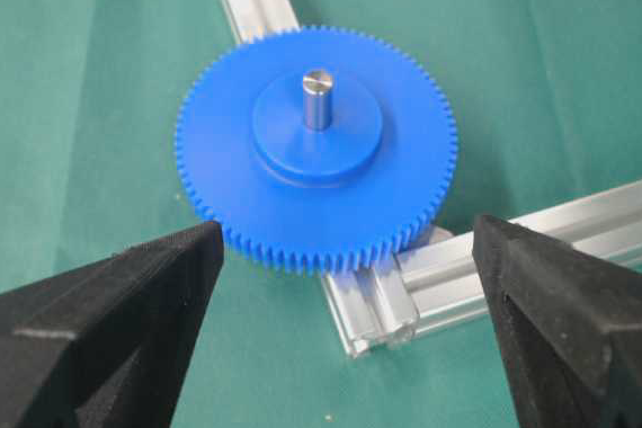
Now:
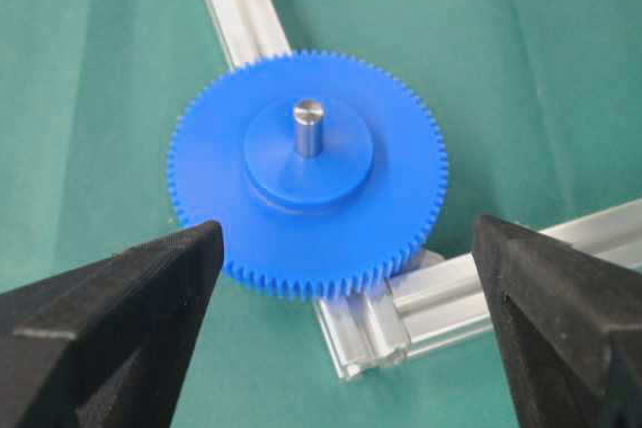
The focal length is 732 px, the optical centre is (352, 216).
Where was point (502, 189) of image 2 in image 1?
[511, 169]
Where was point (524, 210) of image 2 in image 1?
[533, 189]
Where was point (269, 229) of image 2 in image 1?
[278, 201]
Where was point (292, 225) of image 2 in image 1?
[300, 198]
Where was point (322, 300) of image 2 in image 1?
[330, 273]
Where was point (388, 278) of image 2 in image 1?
[396, 253]
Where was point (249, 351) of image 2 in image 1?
[256, 327]
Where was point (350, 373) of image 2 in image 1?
[358, 349]
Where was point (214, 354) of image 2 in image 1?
[221, 329]
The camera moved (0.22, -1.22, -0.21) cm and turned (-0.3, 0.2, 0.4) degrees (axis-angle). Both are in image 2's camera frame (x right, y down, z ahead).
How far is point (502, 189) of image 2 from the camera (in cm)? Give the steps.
Same point in image 1: (511, 169)
Lens distortion: small
Corrected for the turn = (511, 169) rotated by (0.3, -0.2, -0.4) degrees = (508, 164)
Disparity in y = 164 - 189 = -25 px
Pixels from centre = 164 - 216 = -52 px
Depth = (focal length * move down - pixels from centre * move ahead) / disparity = (732 * (-1.22) - (-52) * (-0.21)) / (-25) = (-893.04 - 10.92) / (-25) = -903.96 / (-25) = 36.2 cm
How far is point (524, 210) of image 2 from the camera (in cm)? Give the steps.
Same point in image 1: (533, 189)
Lens distortion: small
Corrected for the turn = (533, 189) rotated by (0.3, -0.2, -0.4) degrees = (530, 184)
Disparity in y = 184 - 210 = -26 px
Pixels from centre = 184 - 216 = -32 px
Depth = (focal length * move down - pixels from centre * move ahead) / disparity = (732 * (-1.22) - (-32) * (-0.21)) / (-26) = (-893.04 - 6.72) / (-26) = -899.76 / (-26) = 34.6 cm
